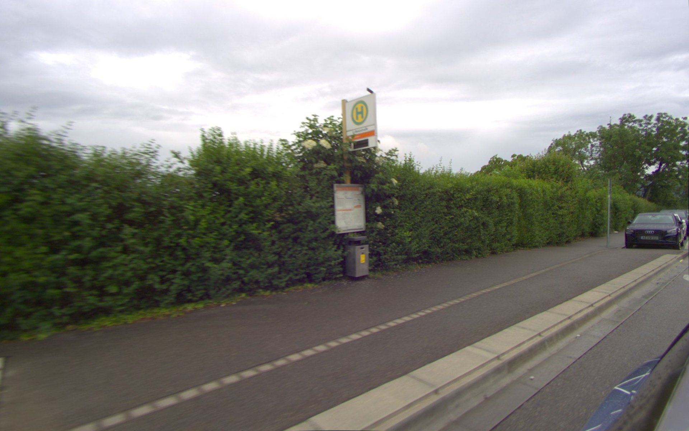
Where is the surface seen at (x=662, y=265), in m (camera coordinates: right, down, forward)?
(8.11, 1.32, 8.96)

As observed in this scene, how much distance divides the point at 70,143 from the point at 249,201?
220 centimetres

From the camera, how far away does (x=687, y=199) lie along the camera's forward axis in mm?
51785

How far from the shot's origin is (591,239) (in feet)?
60.7

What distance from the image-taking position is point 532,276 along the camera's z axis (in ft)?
24.2

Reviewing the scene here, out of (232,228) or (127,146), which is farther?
(232,228)

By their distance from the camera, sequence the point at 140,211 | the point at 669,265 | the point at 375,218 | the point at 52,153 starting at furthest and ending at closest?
the point at 669,265 → the point at 375,218 → the point at 140,211 → the point at 52,153

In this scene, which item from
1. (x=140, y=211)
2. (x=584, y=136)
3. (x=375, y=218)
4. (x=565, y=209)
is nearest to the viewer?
(x=140, y=211)

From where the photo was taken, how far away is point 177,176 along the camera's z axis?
16.2 feet

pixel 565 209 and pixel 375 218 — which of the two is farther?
pixel 565 209

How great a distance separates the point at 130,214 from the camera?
4.28m

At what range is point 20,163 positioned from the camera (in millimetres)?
3499

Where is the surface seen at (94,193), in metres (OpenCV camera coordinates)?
(-2.75, -0.20, 3.99)

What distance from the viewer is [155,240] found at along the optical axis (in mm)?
4663

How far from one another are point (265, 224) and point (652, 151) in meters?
53.8

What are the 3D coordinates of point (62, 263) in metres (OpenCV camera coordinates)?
(-3.06, 0.55, 3.94)

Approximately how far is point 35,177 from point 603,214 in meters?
24.8

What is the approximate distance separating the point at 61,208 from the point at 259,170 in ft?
8.04

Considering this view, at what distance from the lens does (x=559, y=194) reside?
14.5 meters

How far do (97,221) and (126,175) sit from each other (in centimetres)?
81

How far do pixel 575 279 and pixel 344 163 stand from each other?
5.02m

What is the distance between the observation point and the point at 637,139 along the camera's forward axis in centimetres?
4738

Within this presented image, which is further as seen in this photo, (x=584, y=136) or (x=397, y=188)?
(x=584, y=136)
